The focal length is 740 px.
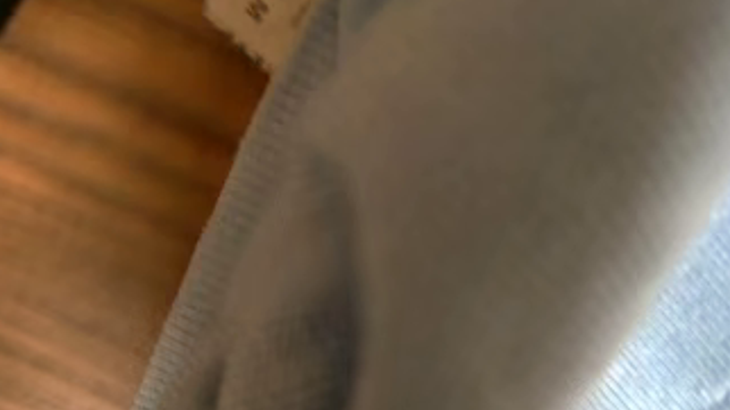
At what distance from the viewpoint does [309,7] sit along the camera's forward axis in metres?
0.09

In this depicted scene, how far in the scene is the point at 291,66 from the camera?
0.286 feet

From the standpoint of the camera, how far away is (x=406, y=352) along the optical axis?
8.2 centimetres

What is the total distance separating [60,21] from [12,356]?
0.04 metres

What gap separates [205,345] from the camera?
8.9cm

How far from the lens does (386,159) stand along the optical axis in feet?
0.27

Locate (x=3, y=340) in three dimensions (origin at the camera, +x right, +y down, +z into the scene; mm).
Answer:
(-49, 18, 93)

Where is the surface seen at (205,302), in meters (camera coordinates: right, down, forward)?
(-0.020, 0.012, 0.090)

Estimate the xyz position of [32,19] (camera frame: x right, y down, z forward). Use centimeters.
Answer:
(-4.0, -2.2, 8.7)

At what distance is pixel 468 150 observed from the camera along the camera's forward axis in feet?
0.27

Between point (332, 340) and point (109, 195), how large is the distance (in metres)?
0.03

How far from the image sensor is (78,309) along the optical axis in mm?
93

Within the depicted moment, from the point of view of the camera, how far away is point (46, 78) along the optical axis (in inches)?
3.46

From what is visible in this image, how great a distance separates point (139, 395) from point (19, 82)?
42 millimetres

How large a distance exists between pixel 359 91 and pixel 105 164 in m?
0.03

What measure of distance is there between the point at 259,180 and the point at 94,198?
0.071ft

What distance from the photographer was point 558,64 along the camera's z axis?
0.267 ft
